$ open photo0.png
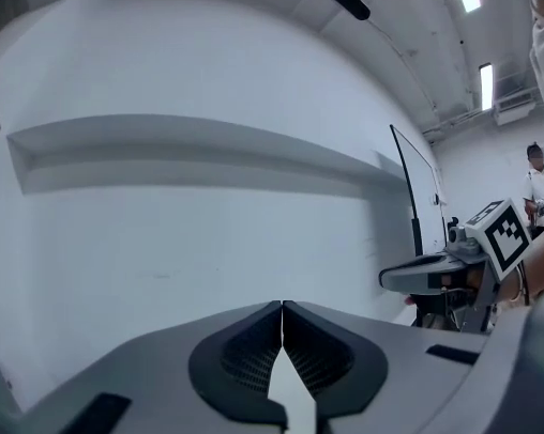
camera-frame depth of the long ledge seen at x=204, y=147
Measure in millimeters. 580 millimetres
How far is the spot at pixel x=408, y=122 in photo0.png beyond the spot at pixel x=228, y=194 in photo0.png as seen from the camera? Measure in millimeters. 1260 millimetres
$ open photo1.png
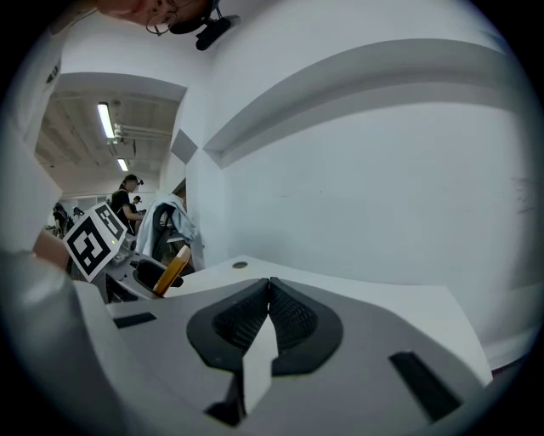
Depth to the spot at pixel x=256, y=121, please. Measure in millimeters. 643 millimetres
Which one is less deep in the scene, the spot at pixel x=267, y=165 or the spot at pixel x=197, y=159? the spot at pixel x=267, y=165
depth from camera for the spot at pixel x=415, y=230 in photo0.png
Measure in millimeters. 688 millimetres
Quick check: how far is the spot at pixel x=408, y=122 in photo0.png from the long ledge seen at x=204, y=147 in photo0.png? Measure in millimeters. 3013 millimetres
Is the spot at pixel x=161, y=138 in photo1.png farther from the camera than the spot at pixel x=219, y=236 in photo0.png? yep
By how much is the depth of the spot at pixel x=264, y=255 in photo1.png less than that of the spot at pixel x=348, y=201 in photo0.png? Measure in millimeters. 202 millimetres
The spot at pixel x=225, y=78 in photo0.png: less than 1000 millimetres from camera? yep
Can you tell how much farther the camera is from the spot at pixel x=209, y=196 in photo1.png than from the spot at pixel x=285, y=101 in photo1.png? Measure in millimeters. 401 millimetres
